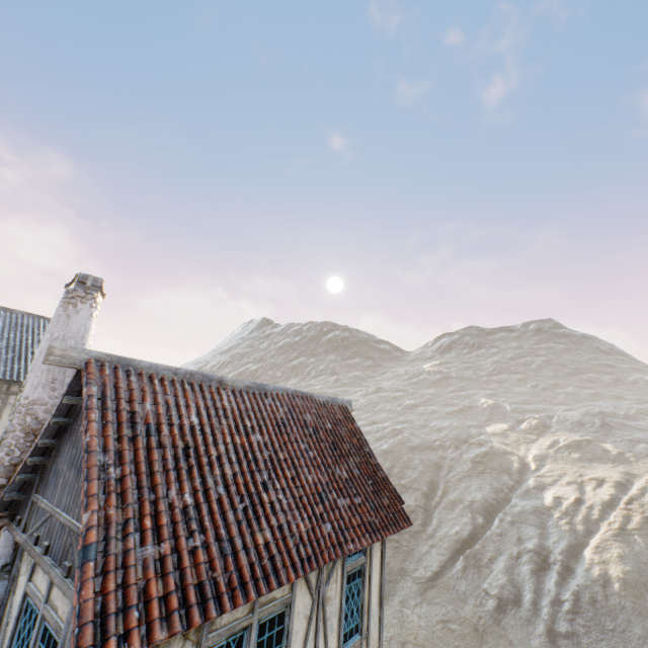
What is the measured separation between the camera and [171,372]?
621cm

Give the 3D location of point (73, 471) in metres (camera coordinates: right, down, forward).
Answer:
(-3.81, 2.24, 4.93)

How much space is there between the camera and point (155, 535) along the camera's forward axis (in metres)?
4.10

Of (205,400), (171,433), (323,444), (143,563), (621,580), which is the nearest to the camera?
(143,563)

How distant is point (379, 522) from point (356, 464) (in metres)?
1.51

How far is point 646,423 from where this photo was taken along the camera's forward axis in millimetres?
45562

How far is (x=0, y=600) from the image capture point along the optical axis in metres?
5.43

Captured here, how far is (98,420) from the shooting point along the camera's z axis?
466 cm

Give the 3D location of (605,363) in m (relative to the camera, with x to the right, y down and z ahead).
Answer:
(68.43, 9.71, 78.62)

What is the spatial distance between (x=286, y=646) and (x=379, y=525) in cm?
289

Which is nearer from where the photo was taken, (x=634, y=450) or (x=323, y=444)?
(x=323, y=444)

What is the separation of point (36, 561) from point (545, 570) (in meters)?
30.0

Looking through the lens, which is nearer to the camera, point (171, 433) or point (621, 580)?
point (171, 433)

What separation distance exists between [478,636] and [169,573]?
972 inches

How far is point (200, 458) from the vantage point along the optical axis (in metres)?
5.39

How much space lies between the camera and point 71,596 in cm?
385

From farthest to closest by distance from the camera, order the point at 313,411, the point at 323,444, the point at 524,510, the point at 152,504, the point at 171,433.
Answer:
the point at 524,510
the point at 313,411
the point at 323,444
the point at 171,433
the point at 152,504

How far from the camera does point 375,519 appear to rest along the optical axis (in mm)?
7402

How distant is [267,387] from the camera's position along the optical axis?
26.8ft

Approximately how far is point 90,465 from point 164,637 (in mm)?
2126

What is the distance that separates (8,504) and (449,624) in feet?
82.5

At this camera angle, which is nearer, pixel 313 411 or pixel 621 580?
pixel 313 411

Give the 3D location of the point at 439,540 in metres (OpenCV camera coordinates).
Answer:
(9.59, 17.89, 26.81)
